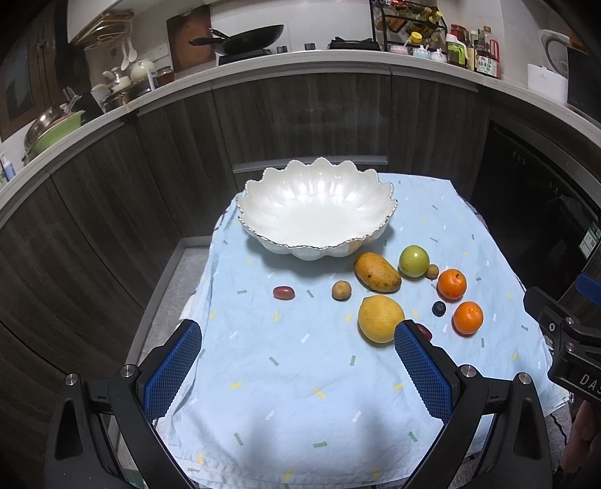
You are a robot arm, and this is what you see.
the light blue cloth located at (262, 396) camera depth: 23 centimeters
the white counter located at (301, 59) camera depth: 55 centimeters
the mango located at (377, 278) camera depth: 31 centimeters
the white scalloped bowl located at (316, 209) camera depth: 48 centimeters
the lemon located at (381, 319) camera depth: 24 centimeters
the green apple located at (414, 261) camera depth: 31 centimeters
